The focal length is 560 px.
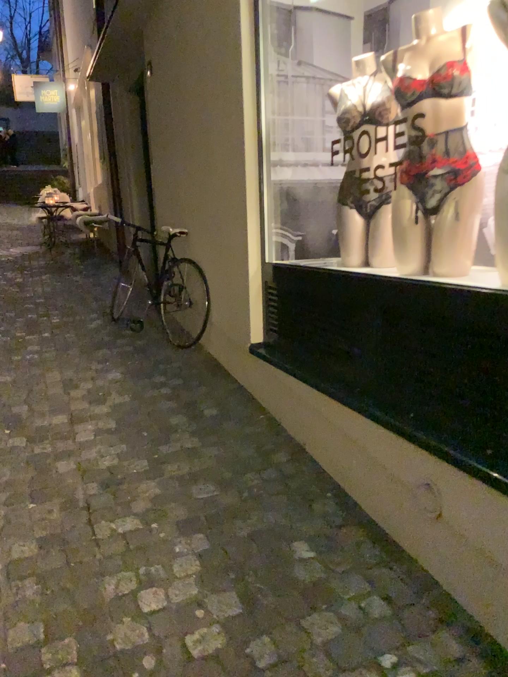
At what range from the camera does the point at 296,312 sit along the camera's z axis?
2.76 meters

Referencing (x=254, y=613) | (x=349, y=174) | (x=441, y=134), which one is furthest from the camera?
(x=349, y=174)

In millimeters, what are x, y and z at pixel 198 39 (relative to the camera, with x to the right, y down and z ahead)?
(-351, -1882, 3615)

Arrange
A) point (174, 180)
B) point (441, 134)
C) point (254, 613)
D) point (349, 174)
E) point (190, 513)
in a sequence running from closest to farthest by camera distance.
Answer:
point (254, 613) < point (441, 134) < point (190, 513) < point (349, 174) < point (174, 180)

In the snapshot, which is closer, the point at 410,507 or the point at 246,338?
the point at 410,507

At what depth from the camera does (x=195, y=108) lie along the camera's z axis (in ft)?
12.4

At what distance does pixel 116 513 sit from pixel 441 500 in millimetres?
1222

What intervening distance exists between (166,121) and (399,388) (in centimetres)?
345

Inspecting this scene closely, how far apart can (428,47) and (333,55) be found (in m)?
1.16

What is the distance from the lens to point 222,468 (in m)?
2.49

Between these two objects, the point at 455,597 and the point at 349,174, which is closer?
the point at 455,597

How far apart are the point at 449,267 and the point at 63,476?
1828mm

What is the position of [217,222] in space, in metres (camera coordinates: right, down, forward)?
(-0.23, -0.68, 3.51)

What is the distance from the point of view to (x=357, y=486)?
218cm

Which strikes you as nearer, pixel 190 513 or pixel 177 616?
pixel 177 616

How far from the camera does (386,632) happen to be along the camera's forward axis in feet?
5.22

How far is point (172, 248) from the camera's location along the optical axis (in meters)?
4.54

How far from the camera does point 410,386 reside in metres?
1.92

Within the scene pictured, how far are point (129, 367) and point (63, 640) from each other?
90.3 inches

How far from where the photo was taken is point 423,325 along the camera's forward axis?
5.99 ft

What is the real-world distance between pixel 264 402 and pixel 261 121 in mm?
1489

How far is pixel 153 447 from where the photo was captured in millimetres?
2697

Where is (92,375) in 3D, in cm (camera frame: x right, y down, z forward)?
(-104, 29, 364)
